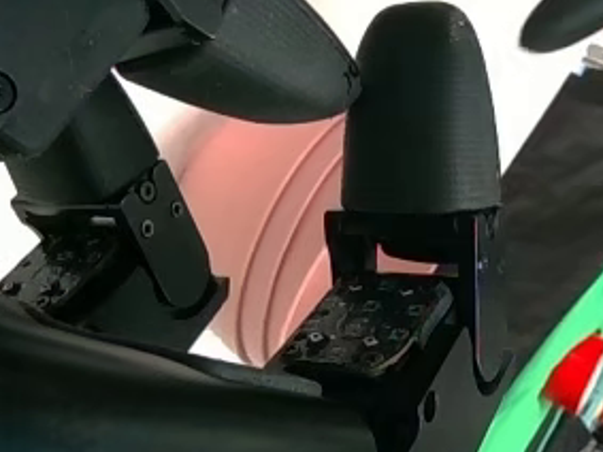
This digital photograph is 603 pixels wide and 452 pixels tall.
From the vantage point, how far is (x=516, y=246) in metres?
0.97

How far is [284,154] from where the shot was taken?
340mm

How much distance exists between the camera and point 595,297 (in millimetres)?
958

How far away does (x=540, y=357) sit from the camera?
2.987ft

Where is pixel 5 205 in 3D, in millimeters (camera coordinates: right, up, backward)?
(-93, 6, -276)

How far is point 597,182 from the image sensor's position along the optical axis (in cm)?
101.6

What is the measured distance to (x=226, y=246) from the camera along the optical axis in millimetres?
343

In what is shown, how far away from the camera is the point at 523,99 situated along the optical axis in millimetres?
747

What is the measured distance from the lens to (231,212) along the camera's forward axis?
0.34 m

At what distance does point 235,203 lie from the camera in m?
0.34
